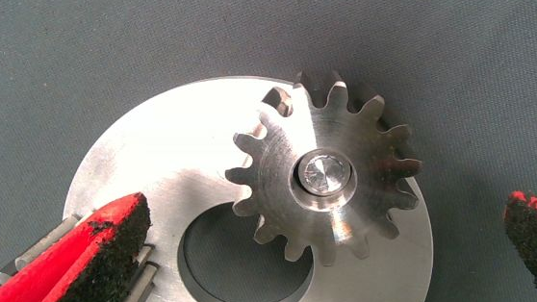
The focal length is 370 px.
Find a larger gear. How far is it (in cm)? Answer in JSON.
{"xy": [325, 170], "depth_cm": 9.8}
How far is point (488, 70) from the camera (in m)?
0.126
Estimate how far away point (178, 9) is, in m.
0.124
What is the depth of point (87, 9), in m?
0.124
